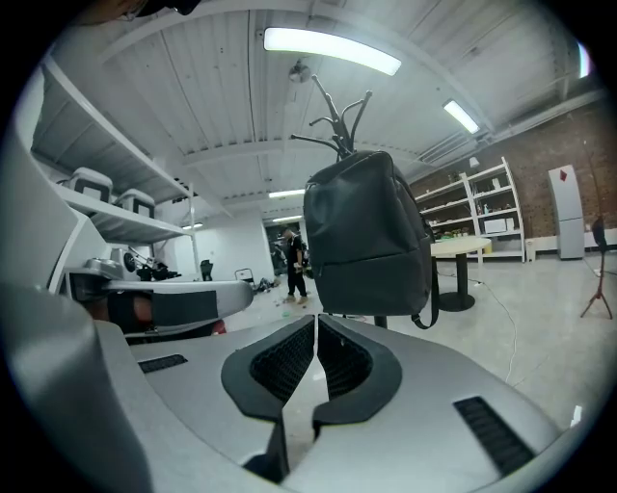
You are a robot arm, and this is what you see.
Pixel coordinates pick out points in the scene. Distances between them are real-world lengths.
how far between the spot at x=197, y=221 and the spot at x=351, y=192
About 4805 millimeters.
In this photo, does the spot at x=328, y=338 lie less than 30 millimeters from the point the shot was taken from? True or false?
False.
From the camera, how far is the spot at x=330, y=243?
About 334 millimeters.
